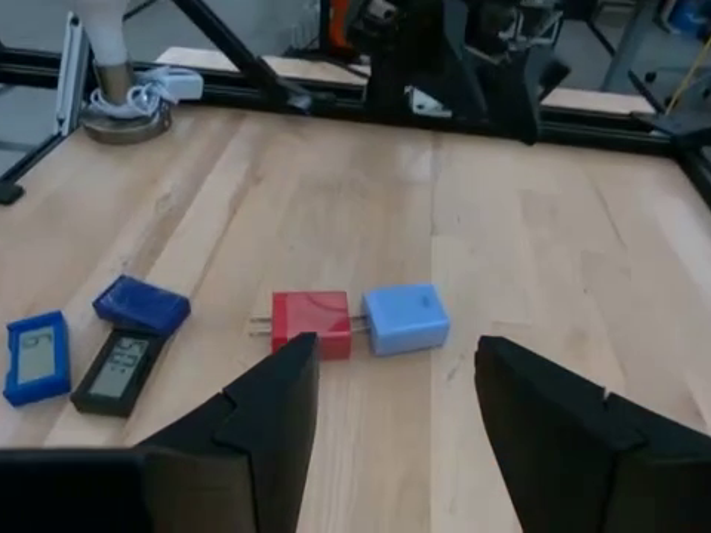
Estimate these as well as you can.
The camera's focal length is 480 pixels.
Vertical misalignment, gripper frame, to the blue flat rectangle at (36, 356): how much and which way?
Options: down: 4.3 inches | up: 4.3 inches
Answer: down: 4.3 inches
Looking at the image, is the dark flat rectangle at (122, 367) situated on the gripper's left or right?
Options: right | left
Answer: left
The blue flat rectangle at (36, 356): left or right of the hand?
Options: left | right
Answer: left
Estimate the vertical offset, in the gripper's frame, from the end-effector axis to the dark flat rectangle at (122, 367).
Options: up: 4.5 inches | down: 4.5 inches
Answer: down: 4.5 inches
Left or right: which way must the jaws travel to line up with the pale blue cube at (405, 317)?
Options: right | left
Answer: right
How far to go forward till I'm level with the blue flat rectangle at (36, 356)?
Options: 3.8 inches | 7.1 inches | 1.1 inches | 2.0 inches
Answer: 7.1 inches
